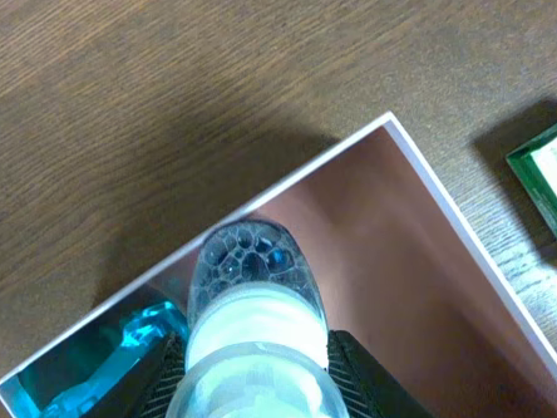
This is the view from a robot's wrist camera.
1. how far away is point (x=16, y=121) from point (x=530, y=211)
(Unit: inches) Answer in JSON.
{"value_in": 13}
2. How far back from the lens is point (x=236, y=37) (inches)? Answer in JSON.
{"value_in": 10}
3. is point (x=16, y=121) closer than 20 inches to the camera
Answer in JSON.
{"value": true}
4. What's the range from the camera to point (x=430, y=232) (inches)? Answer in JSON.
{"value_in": 10}
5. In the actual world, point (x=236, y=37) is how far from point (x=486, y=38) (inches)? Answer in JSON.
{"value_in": 6}
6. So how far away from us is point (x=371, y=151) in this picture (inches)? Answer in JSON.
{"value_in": 10}
